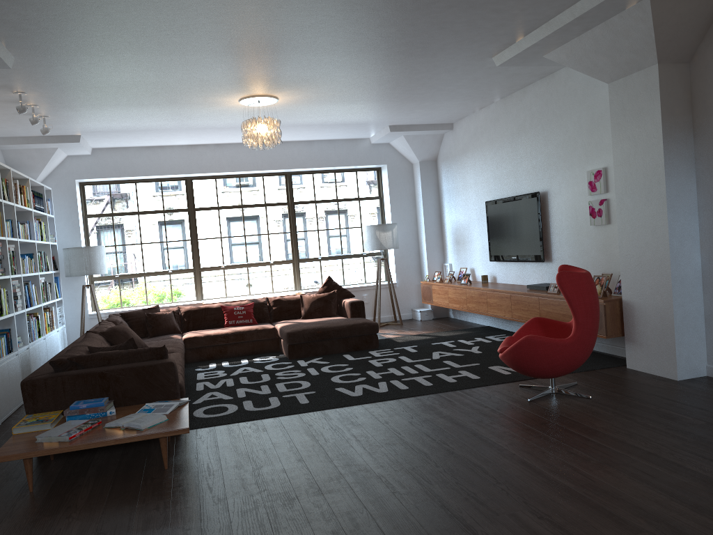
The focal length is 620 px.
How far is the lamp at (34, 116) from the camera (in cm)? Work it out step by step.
Opposite edges: (30, 104), (34, 125)
True size ~ 21.6 cm
Size in pixels = sqrt((34 - 30)**2 + (125 - 104)**2) = 21 px
Distance from the camera = focal length * true size / size in pixels = 620 * 21.6 / 21 = 637.7 cm
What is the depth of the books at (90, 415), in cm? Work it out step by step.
Opposite edges: (65, 416), (115, 409)
True size ~ 35.8 cm
Size in pixels = sqrt((115 - 65)**2 + (416 - 409)**2) = 50 px
Distance from the camera = focal length * true size / size in pixels = 620 * 35.8 / 50 = 443.9 cm
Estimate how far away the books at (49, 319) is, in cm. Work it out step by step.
Opposite edges: (47, 307), (50, 331)
True size ~ 31.1 cm
Size in pixels = sqrt((50 - 47)**2 + (331 - 307)**2) = 24 px
Distance from the camera = focal length * true size / size in pixels = 620 * 31.1 / 24 = 803.4 cm
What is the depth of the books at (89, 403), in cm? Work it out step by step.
Opposite edges: (69, 406), (109, 401)
True size ~ 28.0 cm
Size in pixels = sqrt((109 - 69)**2 + (406 - 401)**2) = 40 px
Distance from the camera = focal length * true size / size in pixels = 620 * 28.0 / 40 = 434.0 cm
